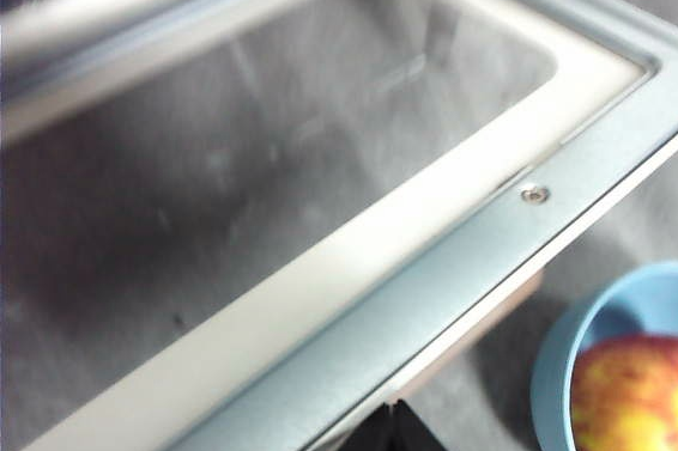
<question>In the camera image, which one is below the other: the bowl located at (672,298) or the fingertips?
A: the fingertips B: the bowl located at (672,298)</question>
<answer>A: the fingertips</answer>
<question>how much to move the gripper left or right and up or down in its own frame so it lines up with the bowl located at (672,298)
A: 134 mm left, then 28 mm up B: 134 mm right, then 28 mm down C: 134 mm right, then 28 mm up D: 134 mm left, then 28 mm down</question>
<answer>B: 134 mm right, then 28 mm down</answer>
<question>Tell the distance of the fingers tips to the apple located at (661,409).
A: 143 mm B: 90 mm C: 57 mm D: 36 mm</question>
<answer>A: 143 mm</answer>
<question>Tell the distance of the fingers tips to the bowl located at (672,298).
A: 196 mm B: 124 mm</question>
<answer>A: 196 mm</answer>
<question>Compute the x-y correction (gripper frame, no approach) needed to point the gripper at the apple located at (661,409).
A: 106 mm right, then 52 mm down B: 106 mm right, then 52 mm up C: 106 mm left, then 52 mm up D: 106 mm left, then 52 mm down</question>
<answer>A: 106 mm right, then 52 mm down</answer>
